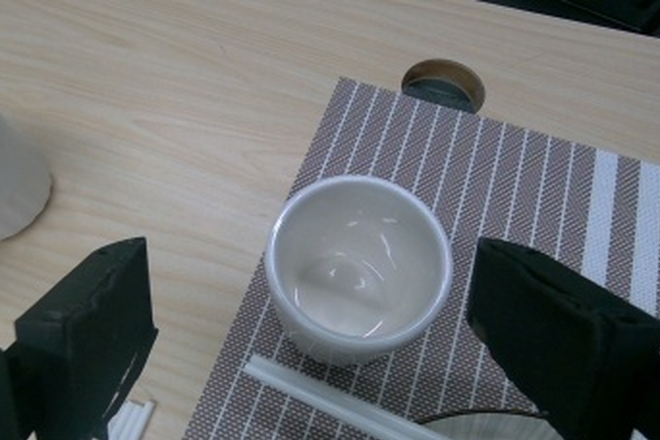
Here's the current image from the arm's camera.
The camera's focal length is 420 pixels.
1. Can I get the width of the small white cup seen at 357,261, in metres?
0.063 metres
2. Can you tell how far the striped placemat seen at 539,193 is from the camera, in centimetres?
22.5 centimetres
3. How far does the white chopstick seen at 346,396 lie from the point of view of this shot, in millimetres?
156 millimetres
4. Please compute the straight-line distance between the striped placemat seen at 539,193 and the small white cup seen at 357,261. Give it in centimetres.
10.8 centimetres
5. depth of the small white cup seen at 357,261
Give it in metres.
0.211 metres
